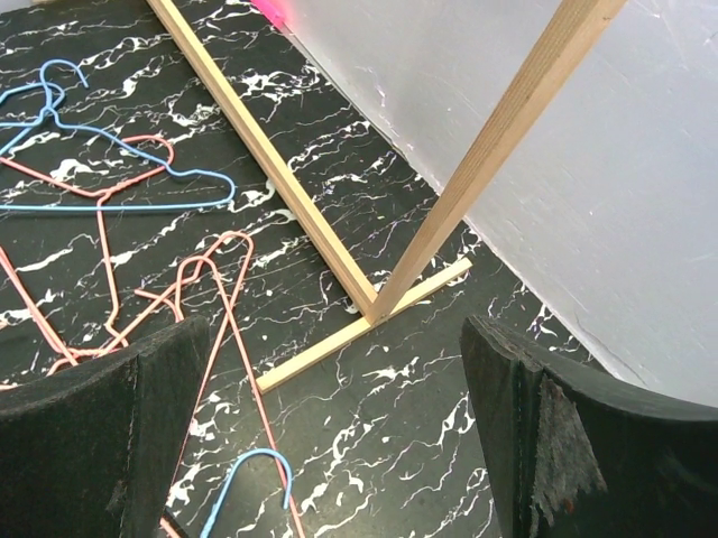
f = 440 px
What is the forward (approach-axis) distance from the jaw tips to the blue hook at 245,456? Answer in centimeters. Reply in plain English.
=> The blue hook at 245,456 lies ahead of the gripper tips, along the gripper axis, by 4.2 cm.
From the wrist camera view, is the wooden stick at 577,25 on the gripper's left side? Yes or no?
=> no
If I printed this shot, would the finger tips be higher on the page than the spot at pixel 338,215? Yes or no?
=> No.
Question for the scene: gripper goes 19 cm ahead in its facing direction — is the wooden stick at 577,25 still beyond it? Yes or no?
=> no
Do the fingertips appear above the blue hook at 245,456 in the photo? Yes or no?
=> Yes.
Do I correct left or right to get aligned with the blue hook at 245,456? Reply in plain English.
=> In this image, the blue hook at 245,456 sits on the gripper's left.
